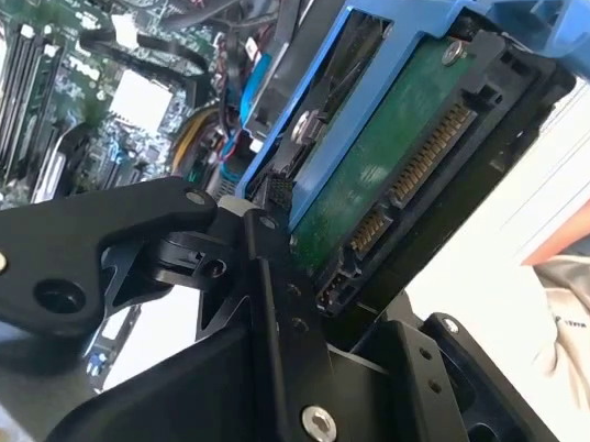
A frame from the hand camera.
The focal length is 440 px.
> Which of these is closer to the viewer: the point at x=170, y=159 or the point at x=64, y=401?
point at x=64, y=401
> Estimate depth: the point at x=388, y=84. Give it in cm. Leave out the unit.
11.5
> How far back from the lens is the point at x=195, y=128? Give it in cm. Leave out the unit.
33.5
